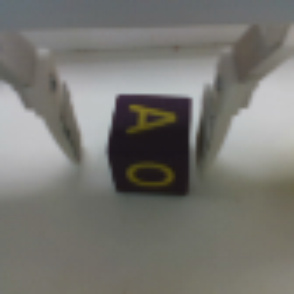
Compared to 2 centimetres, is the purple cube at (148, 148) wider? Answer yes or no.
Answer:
yes
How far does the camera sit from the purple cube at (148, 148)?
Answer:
roughly 6.1 inches
